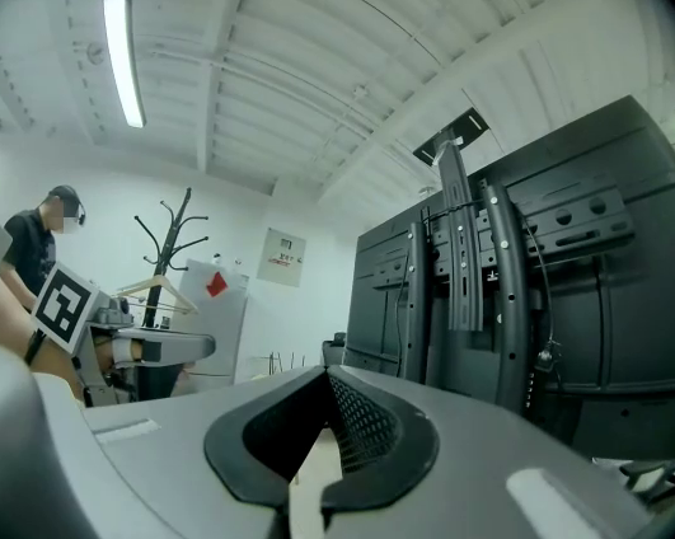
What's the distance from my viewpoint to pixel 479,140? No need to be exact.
approximately 1.4 m
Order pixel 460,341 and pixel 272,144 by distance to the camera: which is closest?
pixel 460,341
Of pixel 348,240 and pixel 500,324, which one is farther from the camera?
pixel 348,240
